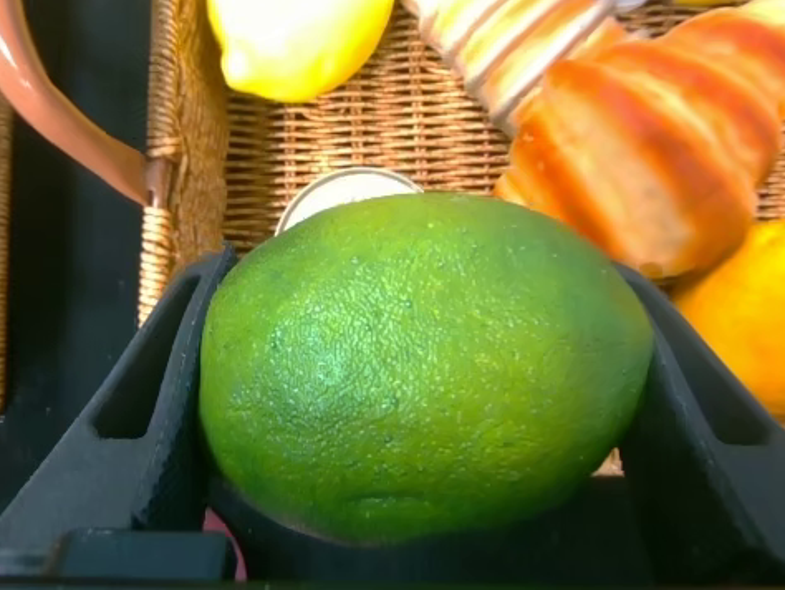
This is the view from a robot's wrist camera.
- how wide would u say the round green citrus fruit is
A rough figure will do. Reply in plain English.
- I'd say 3 inches.
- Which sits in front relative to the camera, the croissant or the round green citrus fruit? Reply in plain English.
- It looks like the round green citrus fruit is nearer.
